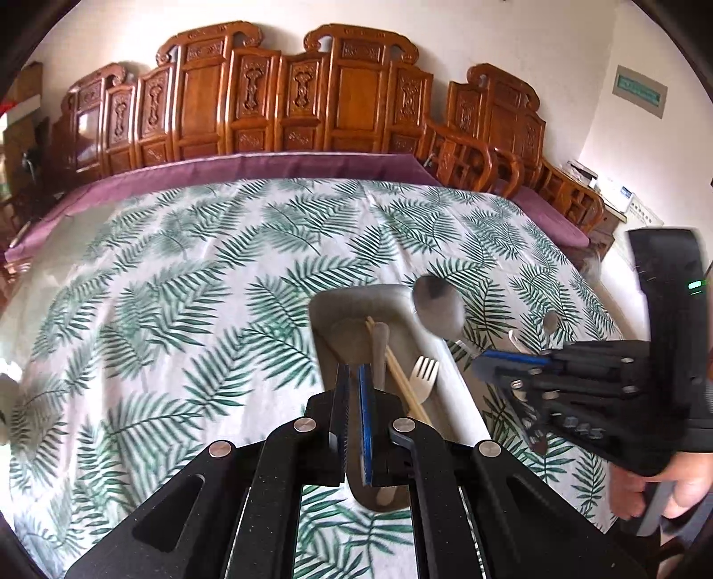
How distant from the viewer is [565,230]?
936 mm

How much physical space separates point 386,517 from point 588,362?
0.197 meters

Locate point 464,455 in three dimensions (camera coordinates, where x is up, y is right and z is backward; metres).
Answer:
(-0.046, 0.033, -0.069)

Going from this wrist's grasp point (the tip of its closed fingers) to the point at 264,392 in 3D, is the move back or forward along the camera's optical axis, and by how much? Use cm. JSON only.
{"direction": "forward", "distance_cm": 11.5}

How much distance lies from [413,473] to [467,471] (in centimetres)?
1.6

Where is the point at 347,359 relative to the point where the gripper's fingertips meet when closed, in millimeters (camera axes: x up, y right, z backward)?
(-24, -9, -152)

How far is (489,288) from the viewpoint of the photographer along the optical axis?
15.80 inches

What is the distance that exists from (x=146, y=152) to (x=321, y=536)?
1483 millimetres

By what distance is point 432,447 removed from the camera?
0.068m

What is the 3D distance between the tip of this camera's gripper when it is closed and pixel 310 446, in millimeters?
60

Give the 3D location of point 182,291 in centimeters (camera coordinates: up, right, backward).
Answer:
(1.6, -23.0, -31.0)

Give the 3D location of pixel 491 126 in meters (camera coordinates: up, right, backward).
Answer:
(0.945, 0.720, -1.106)

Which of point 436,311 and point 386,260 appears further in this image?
point 386,260

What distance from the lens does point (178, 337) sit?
0.265 meters

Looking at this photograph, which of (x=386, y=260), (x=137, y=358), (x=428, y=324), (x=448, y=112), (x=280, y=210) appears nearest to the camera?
(x=428, y=324)

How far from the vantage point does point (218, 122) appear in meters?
0.891

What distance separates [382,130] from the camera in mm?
1067

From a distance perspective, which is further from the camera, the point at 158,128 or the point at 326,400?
the point at 158,128

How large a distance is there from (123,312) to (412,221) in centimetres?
51.1

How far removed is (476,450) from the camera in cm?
6.5

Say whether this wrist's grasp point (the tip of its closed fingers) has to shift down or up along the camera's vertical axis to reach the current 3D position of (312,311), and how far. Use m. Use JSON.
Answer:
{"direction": "up", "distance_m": 0.026}

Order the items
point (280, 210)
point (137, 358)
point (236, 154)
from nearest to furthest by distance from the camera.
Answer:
point (137, 358) < point (280, 210) < point (236, 154)

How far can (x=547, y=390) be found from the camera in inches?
4.51

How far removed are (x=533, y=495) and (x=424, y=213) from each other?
1.814 feet

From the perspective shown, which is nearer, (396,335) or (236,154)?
(396,335)

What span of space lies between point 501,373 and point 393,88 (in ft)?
4.249

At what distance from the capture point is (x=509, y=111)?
3.464 feet
